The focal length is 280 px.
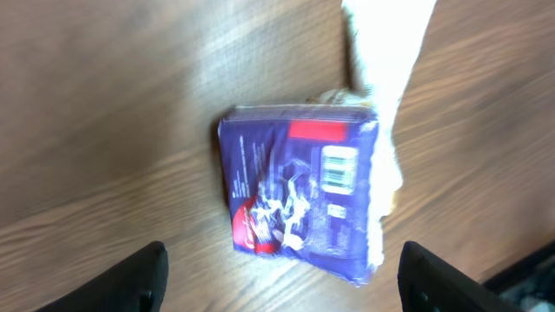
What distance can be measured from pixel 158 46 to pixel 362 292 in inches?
14.47

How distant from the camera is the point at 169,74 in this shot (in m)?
0.241

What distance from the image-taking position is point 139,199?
260 millimetres

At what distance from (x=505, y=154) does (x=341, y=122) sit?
0.326m

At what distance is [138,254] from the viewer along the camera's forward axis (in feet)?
0.269

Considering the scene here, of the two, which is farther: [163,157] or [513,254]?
[513,254]

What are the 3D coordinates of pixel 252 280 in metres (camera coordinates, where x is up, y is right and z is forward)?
(-0.139, -0.028, 0.316)

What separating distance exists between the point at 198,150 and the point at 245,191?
0.069 metres

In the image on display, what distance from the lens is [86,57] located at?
0.727 feet

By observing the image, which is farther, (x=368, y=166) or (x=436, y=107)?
(x=436, y=107)

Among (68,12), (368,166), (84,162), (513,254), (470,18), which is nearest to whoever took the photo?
(368,166)

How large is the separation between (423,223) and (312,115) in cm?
26.0

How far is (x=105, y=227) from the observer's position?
0.845 feet

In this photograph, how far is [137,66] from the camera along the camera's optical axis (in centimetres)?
23.3

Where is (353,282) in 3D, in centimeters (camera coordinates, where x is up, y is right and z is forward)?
(-9.6, 5.7, 21.2)

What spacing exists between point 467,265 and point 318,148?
0.378 metres

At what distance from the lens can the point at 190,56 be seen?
0.794 ft

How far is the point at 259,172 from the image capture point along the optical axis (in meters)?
0.214

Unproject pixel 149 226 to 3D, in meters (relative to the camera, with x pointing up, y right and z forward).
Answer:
(-0.067, -0.122, 0.268)

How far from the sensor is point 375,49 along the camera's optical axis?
0.816 ft

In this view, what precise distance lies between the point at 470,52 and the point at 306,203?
278 mm

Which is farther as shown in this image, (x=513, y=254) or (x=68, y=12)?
(x=513, y=254)

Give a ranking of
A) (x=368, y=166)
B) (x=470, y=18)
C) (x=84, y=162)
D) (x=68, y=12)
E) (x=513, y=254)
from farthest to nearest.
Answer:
1. (x=513, y=254)
2. (x=470, y=18)
3. (x=84, y=162)
4. (x=68, y=12)
5. (x=368, y=166)
